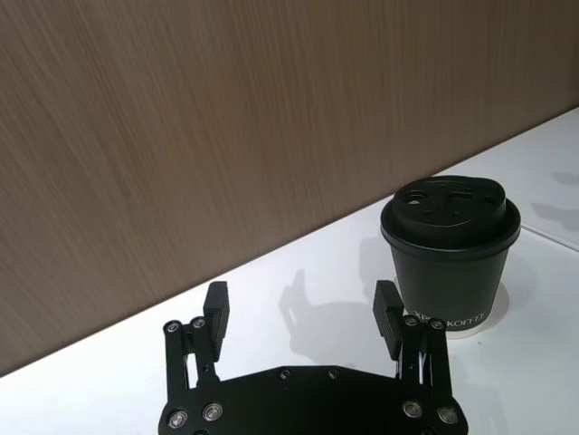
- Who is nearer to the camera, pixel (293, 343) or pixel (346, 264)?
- The closer one is pixel (293, 343).
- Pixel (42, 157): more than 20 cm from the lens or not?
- yes
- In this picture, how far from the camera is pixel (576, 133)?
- That's 52.9 cm.
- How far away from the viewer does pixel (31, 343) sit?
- Approximately 33.9 cm.
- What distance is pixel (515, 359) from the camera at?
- Close to 24.4 cm.
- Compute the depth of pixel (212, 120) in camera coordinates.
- I'd say 33.6 cm.
